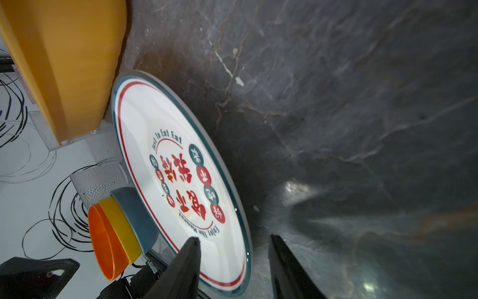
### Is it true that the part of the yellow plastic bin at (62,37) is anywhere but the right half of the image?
yes

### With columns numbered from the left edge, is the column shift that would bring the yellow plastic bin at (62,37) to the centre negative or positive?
positive

